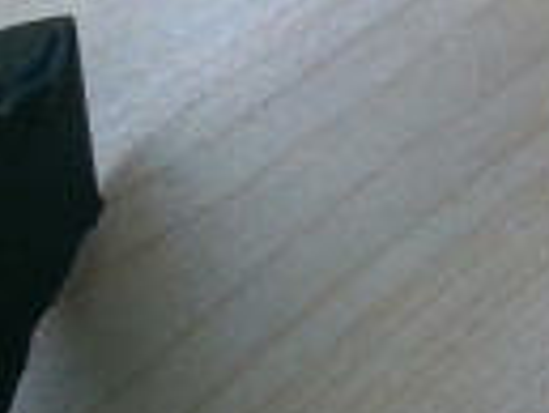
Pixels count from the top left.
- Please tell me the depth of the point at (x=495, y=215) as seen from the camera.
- Around 10.0 cm.
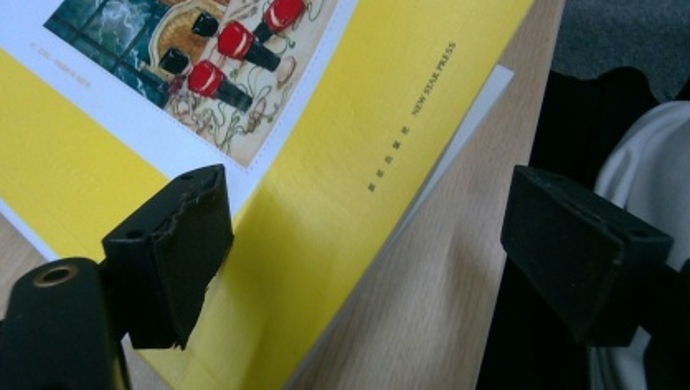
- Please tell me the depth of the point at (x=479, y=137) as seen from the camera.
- Around 13.2 cm.
